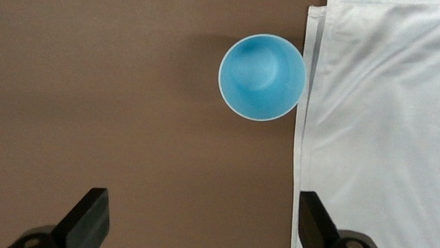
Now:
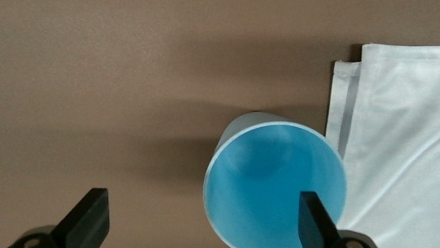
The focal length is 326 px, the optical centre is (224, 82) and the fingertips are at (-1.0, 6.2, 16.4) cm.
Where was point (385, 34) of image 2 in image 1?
out of view
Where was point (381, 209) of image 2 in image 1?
[341, 111]
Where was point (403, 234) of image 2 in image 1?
[356, 129]
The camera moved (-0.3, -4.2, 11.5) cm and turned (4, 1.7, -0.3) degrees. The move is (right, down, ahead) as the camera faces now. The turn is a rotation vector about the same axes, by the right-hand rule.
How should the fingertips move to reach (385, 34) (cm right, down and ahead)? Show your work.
Same point in image 1: out of view, so can't triangulate
Depth ~ 24.7 cm
Right of the camera = (x - centre x) * depth / focal length = (385 - 224) * 24.7 / 326 = 12.2 cm
Down from the camera = (y - centre y) * depth / focal length = (34 - 82) * 24.7 / 326 = -3.6 cm
From the fingertips = (right, down, depth) - fingertips = (12.2, -3.6, 24.7) - (-1.0, 6.2, 16.4) = (13.2, -9.8, 8.3) cm
If I closed now, would that point be between the fingertips? no
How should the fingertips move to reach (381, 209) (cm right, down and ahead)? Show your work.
Same point in image 1: (341, 111)
Lens distortion: small
Corrected for the turn = (341, 111) rotated by (-4, -1.7, 0.3) degrees = (331, 134)
Disparity in y = 134 - 209 = -75 px
Pixels from centre = 134 - 82 = 52 px
Depth = (focal length * move down - pixels from centre * move ahead) / disparity = (326 * (-4.2) - 52 * 11.5) / (-75) = (-1369.2 - 598) / (-75) = -1967.2 / (-75) = 26.2 cm
Right of the camera = (x - centre x) * depth / focal length = (381 - 224) * 26.2 / 326 = 12.6 cm
Down from the camera = (y - centre y) * depth / focal length = (209 - 82) * 26.2 / 326 = 10.2 cm
From the fingertips = (right, down, depth) - fingertips = (12.6, 10.2, 26.2) - (-1.0, 6.2, 16.4) = (13.6, 4.0, 9.8) cm
If I closed now, would that point be between the fingertips? no
